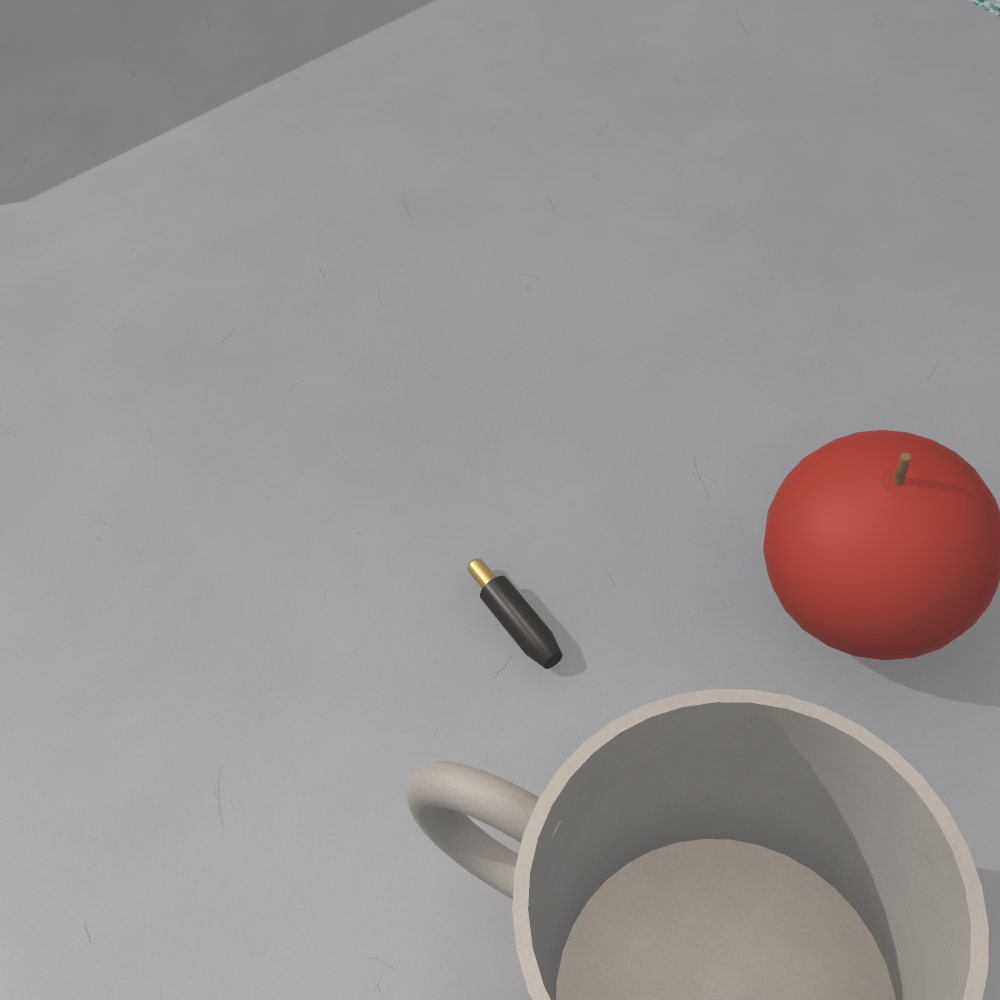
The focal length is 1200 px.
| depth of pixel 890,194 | 44.6 centimeters. |
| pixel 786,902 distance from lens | 29.6 centimeters. |
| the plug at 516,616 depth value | 34.5 centimeters. |
